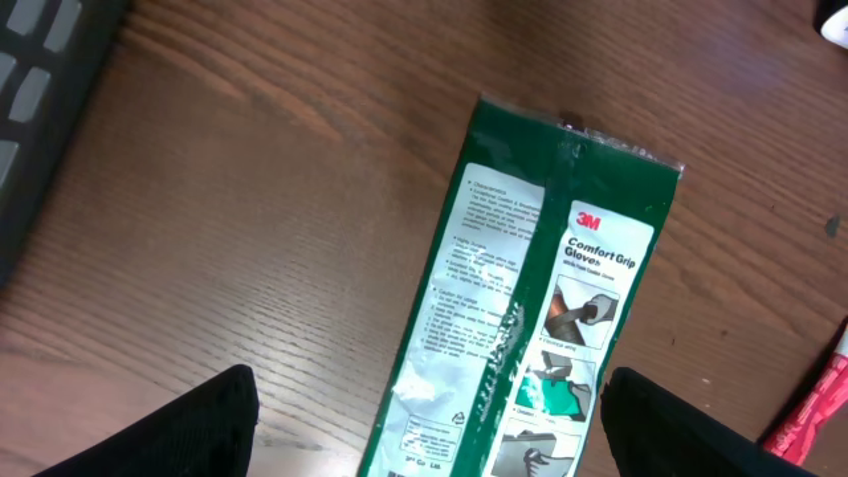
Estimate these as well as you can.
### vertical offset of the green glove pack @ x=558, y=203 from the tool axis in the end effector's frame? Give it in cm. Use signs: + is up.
-2.4

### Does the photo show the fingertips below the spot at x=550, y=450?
no

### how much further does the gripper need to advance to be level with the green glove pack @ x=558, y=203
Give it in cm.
17.5

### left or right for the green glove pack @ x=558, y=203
right

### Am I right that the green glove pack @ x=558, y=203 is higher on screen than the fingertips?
yes

